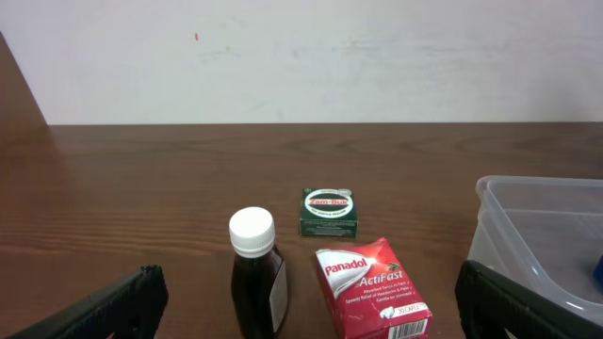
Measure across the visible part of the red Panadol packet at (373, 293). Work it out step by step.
Real size: about 6.9 cm
Edge pixels: (328, 301), (414, 286)
Size in the image = sqrt((414 - 328)^2 + (301 - 286)^2) = 87 px
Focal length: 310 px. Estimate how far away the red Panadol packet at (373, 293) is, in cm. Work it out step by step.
Distance = focal length * real size / size in the image = 310 * 6.9 / 87 = 24.6 cm
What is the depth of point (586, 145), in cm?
51.7
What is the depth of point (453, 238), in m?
0.337
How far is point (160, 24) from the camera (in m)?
0.533
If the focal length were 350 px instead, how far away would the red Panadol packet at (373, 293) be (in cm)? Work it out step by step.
Distance = focal length * real size / size in the image = 350 * 6.9 / 87 = 27.8 cm
